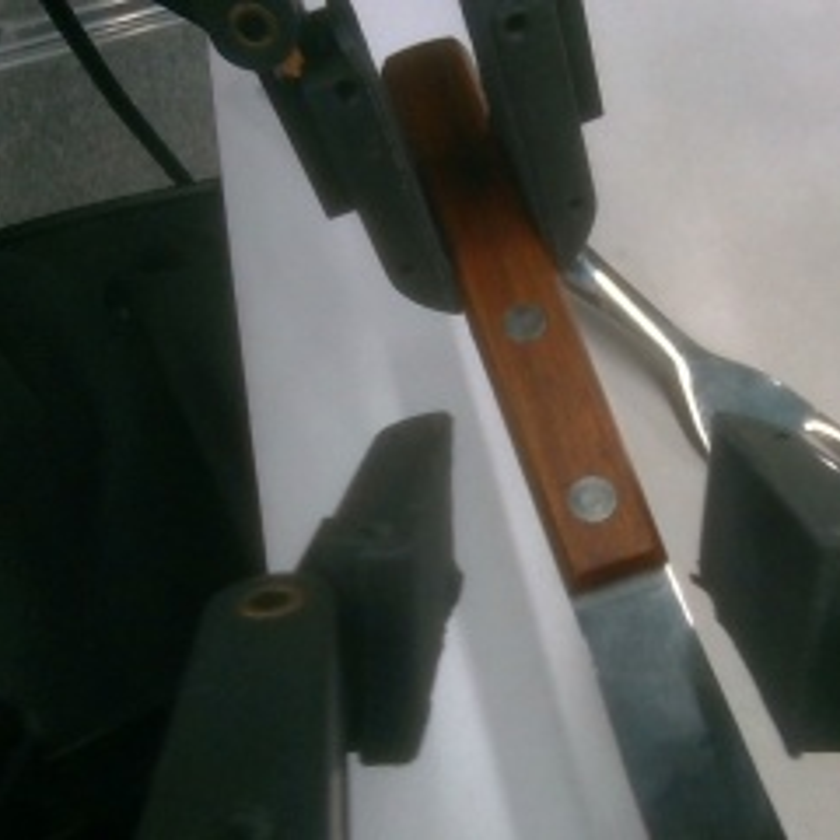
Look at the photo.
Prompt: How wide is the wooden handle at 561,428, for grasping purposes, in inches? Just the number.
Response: 0.5

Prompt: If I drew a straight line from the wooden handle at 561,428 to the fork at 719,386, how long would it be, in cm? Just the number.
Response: 7.1

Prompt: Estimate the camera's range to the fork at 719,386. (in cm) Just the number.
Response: 15.8

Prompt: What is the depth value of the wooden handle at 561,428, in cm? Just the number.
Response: 9.8

